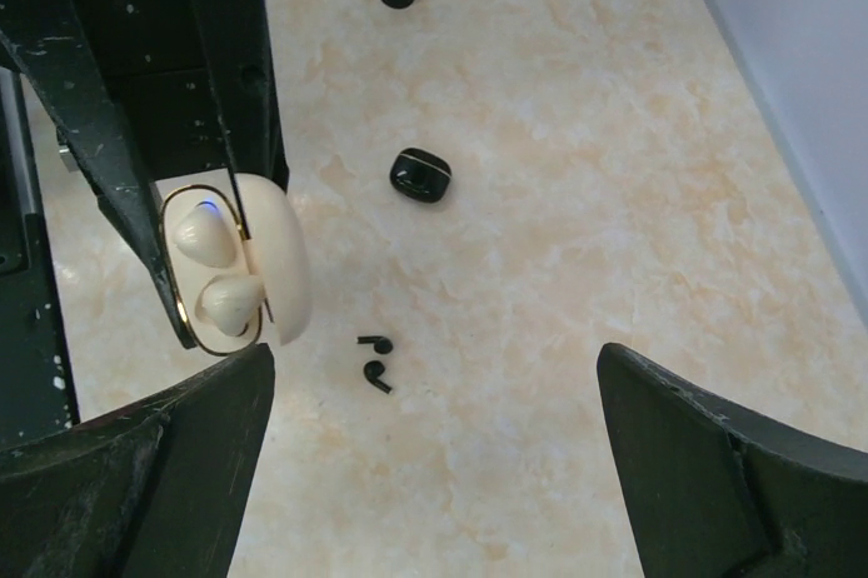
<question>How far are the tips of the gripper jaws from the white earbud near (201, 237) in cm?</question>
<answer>7.5</answer>
